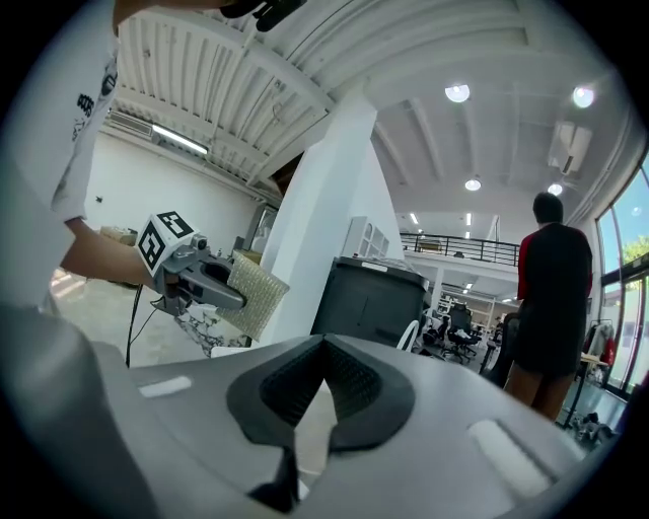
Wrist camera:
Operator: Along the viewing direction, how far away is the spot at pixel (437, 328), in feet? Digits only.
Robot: 9.5
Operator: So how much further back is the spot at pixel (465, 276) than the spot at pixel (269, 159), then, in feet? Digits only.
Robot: 6.8
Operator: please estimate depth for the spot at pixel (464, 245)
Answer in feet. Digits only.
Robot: 14.4
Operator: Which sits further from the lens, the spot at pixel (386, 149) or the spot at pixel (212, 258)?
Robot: spot at pixel (386, 149)
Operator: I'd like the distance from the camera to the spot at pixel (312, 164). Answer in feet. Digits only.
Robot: 2.8
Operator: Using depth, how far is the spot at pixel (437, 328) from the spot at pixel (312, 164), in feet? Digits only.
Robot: 13.2
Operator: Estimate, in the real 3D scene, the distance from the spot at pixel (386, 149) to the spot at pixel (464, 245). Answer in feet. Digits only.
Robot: 14.2
